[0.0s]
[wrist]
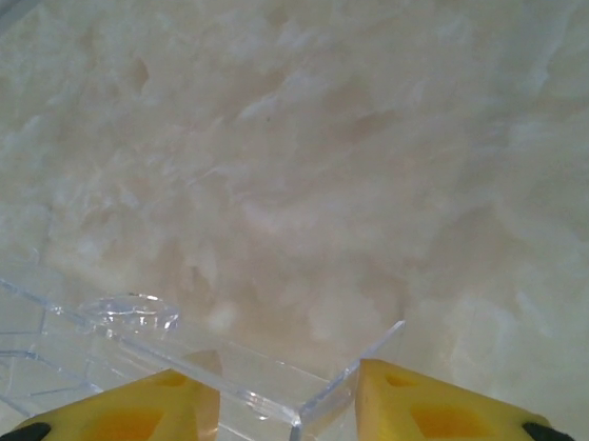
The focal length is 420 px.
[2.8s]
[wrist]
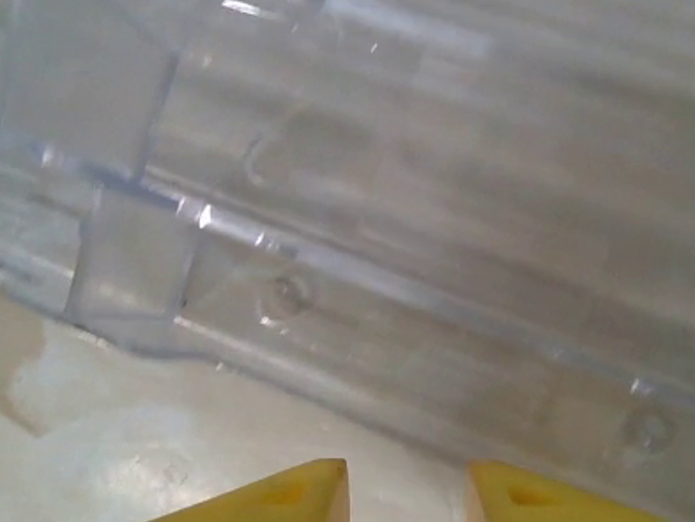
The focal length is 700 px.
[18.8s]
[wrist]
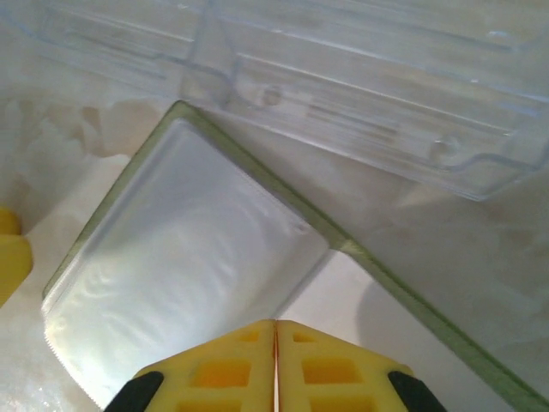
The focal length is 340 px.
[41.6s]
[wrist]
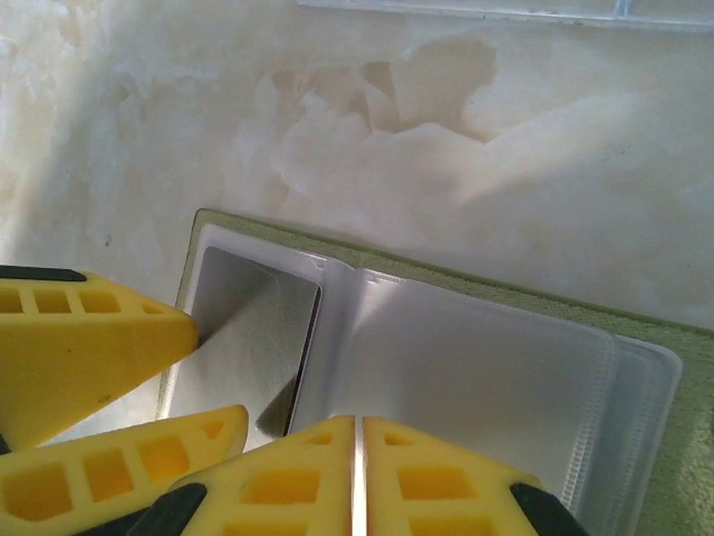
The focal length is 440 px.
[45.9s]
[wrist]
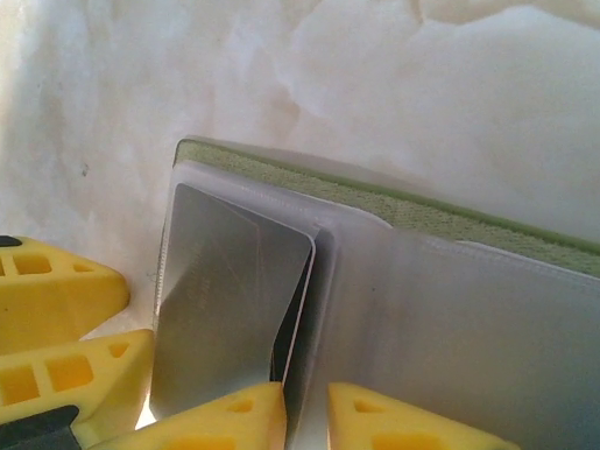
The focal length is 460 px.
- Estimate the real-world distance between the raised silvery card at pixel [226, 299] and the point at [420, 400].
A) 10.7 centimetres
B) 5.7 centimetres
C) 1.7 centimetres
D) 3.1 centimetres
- B)
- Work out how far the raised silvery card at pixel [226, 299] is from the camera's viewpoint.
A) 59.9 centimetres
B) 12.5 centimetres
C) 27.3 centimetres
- B)
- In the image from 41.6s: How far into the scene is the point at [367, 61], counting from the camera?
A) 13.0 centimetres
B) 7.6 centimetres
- A)
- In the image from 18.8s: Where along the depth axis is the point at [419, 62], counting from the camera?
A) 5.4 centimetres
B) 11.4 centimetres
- B)
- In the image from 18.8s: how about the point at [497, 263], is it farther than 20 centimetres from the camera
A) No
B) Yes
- A)
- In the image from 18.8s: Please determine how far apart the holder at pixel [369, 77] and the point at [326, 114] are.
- 1.9 centimetres.
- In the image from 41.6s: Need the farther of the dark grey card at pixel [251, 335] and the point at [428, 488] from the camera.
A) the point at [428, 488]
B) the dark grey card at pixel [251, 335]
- B)
